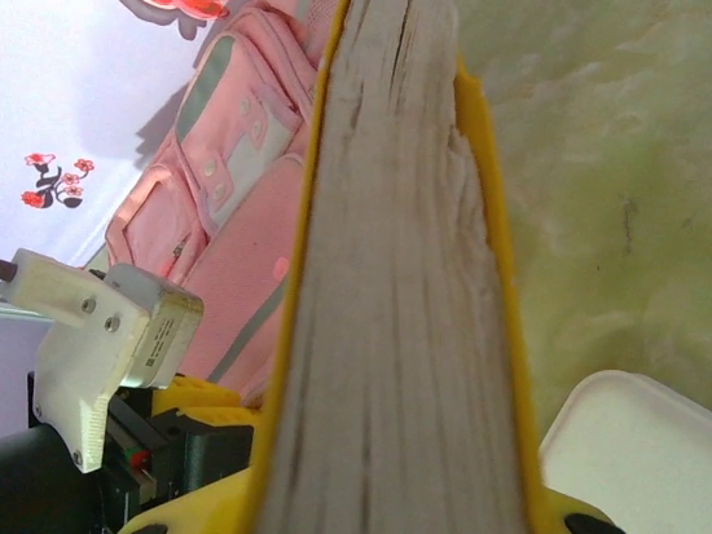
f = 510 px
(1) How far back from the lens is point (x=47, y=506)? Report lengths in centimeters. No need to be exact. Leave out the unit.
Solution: 18
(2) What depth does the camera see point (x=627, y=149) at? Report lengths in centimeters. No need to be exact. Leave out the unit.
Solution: 23
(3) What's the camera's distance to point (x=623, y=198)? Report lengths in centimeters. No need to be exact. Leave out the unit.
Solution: 23
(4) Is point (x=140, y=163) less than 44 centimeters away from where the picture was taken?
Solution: no
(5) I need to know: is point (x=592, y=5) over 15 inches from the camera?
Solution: no
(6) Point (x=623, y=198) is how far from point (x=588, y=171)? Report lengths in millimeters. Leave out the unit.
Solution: 23
